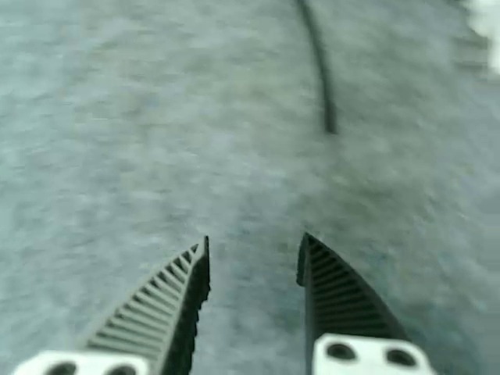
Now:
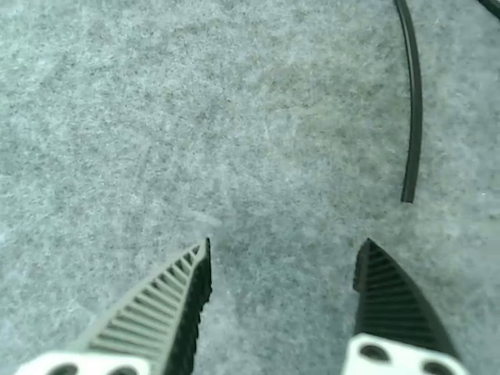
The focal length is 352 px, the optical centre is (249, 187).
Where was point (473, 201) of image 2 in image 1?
[392, 115]
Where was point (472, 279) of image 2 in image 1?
[411, 184]
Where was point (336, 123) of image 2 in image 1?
[249, 84]
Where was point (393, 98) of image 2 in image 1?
[295, 50]
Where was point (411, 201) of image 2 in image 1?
[333, 131]
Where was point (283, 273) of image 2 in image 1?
[233, 227]
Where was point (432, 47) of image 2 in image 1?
out of view
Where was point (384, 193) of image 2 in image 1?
[308, 132]
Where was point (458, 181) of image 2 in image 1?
[372, 103]
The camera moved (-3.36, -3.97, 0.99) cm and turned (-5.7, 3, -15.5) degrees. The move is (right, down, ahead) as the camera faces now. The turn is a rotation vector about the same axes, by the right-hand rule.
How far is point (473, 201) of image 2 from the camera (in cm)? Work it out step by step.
In image 1: (392, 115)
Lens distortion: small
With the camera's turn undone = (392, 115) rotated by (5.7, -3, 15.5) degrees = (392, 119)
Shift in y = 119 − 201 = -82 px
Pixels from centre = 119 − 187 = -68 px
Depth = (focal length × move down − pixels from centre × move ahead) / shift = (352 × (-3.97) − (-68) × 0.99) / (-82) = (-1397.44 − (-67.32)) / (-82) = -1330.12 / (-82) = 16.2 cm
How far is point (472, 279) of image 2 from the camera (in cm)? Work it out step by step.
In image 1: (411, 184)
Lens distortion: small
With the camera's turn undone = (411, 184) rotated by (5.7, -3, 15.5) degrees = (389, 190)
Shift in y = 190 − 279 = -89 px
Pixels from centre = 190 − 187 = 3 px
Depth = (focal length × move down − pixels from centre × move ahead) / shift = (352 × (-3.97) − 3 × 0.99) / (-89) = (-1397.44 − 2.97) / (-89) = -1400.41 / (-89) = 15.7 cm
